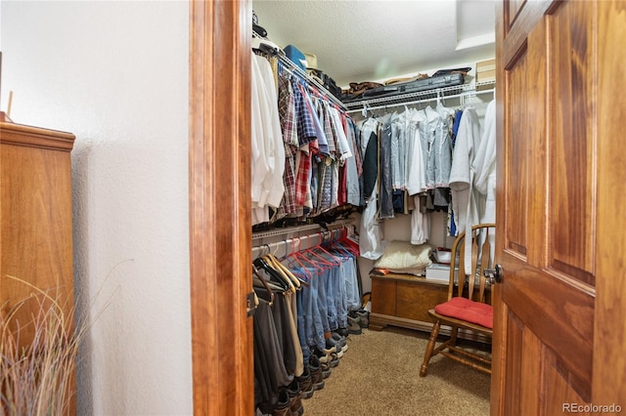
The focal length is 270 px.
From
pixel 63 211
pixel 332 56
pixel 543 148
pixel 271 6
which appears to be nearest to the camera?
pixel 543 148

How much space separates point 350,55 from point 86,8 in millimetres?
2015

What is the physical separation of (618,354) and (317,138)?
1353mm

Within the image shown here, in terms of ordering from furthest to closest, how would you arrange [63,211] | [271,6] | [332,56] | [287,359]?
[332,56]
[271,6]
[287,359]
[63,211]

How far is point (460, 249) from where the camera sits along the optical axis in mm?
2053

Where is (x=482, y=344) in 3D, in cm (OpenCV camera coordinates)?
(133, 107, 212)

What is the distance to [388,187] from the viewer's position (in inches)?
91.9

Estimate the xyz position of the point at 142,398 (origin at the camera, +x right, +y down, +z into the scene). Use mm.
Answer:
(-417, 467, 662)

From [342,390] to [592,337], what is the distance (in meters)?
1.52

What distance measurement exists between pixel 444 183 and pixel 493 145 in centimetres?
41

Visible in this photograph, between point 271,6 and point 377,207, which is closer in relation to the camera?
point 271,6

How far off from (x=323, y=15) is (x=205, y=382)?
211cm

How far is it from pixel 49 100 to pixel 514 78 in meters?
1.38

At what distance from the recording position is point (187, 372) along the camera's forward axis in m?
0.60

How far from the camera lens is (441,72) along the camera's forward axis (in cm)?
231

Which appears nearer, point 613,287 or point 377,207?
point 613,287

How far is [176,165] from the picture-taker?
605 millimetres

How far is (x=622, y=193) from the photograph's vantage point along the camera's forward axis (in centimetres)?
36

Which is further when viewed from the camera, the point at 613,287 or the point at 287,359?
the point at 287,359

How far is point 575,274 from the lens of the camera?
0.48 m

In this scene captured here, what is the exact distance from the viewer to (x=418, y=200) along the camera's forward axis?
237 centimetres

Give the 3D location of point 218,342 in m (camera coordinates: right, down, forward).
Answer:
(-0.20, 0.28, 0.56)

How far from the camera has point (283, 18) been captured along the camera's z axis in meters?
1.86
